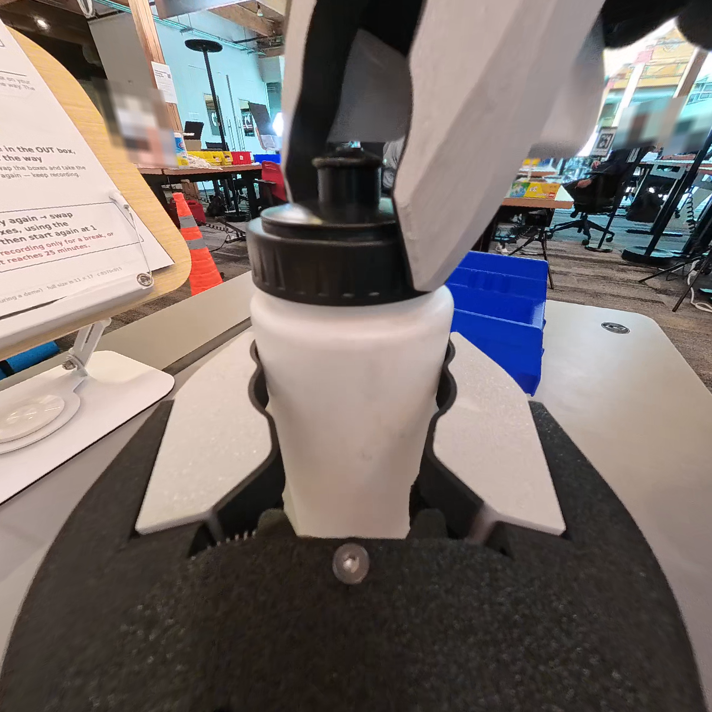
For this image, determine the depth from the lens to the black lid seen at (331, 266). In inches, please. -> Roughly 2.8 inches.
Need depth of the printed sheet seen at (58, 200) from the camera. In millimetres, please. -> That's 241 millimetres.
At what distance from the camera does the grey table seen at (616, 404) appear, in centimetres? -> It's roughly 32.0 centimetres from the lens.
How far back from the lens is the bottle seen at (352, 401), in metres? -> 0.091 metres, roughly.
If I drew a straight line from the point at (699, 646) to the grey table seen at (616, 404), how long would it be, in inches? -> About 8.3 inches, straight-line.
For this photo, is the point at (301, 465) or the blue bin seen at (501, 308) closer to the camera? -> That's the point at (301, 465).
